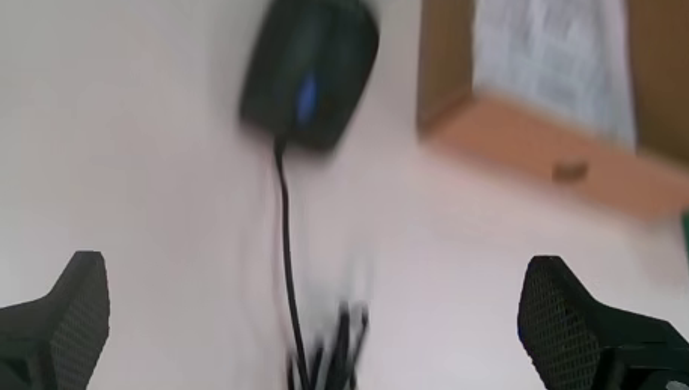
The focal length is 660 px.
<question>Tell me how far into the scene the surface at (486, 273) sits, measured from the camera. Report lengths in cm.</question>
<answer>35.5 cm from the camera.</answer>
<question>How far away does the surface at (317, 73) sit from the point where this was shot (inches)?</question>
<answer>About 12.0 in.</answer>
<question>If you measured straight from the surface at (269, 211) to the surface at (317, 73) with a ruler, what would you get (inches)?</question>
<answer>approx 2.7 in</answer>
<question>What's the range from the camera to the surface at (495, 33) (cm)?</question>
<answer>Looks like 41.9 cm.</answer>
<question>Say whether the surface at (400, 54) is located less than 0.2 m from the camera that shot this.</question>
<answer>No.</answer>
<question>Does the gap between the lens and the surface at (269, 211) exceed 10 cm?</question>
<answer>Yes.</answer>
